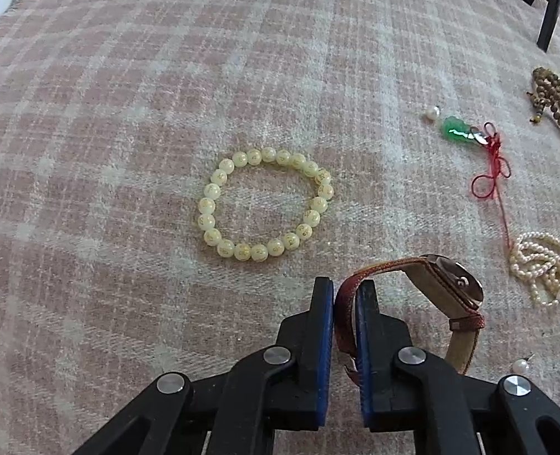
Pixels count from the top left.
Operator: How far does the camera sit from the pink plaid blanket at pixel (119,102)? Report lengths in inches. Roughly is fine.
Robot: approximately 7 inches
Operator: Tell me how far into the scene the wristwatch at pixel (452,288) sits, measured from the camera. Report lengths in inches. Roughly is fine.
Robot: approximately 5 inches
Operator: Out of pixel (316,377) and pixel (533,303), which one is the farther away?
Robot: pixel (533,303)
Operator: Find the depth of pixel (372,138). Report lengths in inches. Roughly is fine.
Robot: approximately 7 inches
